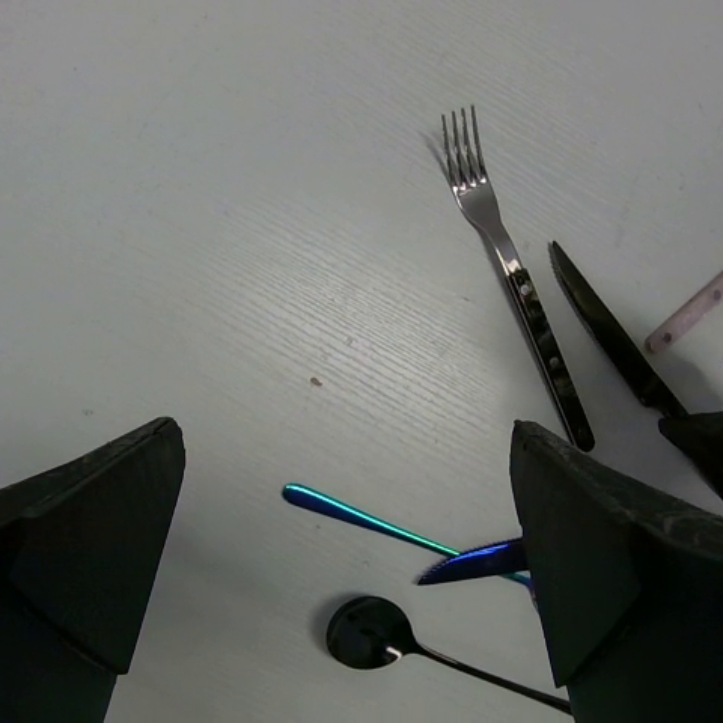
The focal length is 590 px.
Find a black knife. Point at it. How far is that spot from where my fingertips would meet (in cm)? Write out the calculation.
Where the fingertips would meet: pixel (344, 433), depth ≈ 14.9 cm
Black knife: pixel (610, 324), depth ≈ 36.1 cm
Ahead = object depth − fingertip depth = 36.1 − 14.9 = 21.2 cm
Right of the fingertips ≈ 15.6 cm
Down from the fingertips ≈ -4.3 cm
Straight-line distance = √(ahead² + right² + down²) = √(21.2² + 15.6² + (-4.3)²) = 26.7 cm
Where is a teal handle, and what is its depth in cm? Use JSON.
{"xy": [362, 517], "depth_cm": 33.1}
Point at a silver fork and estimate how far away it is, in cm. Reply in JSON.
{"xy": [512, 271], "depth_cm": 35.1}
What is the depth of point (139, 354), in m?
0.314
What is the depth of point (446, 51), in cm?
36.0
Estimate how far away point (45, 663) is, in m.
0.088
